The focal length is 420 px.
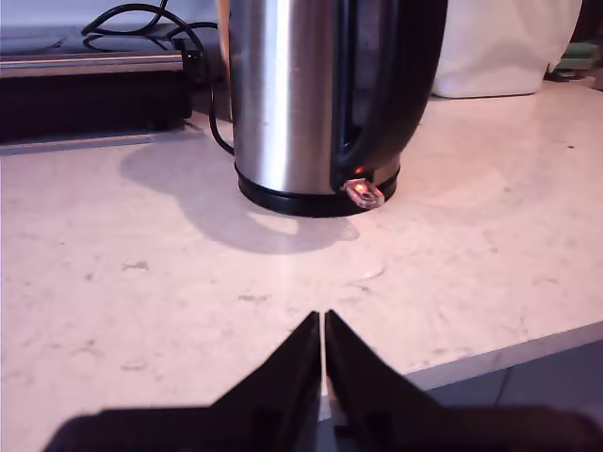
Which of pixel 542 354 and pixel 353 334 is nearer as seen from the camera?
pixel 353 334

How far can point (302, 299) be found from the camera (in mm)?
256

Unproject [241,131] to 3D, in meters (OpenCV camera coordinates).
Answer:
(-0.056, -0.082, 0.335)

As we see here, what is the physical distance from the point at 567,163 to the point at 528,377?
0.956 feet

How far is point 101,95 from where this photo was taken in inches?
18.11

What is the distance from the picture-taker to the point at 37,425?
18.4cm

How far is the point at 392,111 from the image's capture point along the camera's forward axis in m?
0.238

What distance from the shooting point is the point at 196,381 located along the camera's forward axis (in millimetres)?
205

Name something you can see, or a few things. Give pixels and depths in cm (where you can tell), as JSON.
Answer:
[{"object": "small switch", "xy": [364, 194], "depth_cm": 31.6}, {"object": "black cord", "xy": [213, 113]}, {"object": "curved black handle", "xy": [400, 86], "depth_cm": 22.6}, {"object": "kettle", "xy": [282, 93], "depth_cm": 29.4}]

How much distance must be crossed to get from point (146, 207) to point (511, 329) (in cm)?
28.3

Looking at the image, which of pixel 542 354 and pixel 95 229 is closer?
pixel 542 354

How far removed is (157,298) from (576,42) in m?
0.908

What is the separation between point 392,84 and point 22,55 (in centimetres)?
38.0

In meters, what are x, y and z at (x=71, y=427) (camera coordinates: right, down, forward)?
(-0.032, 0.025, 0.056)

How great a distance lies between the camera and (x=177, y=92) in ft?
1.624

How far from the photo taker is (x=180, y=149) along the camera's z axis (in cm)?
46.9

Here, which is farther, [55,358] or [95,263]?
[95,263]

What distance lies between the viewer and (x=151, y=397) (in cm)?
19.7
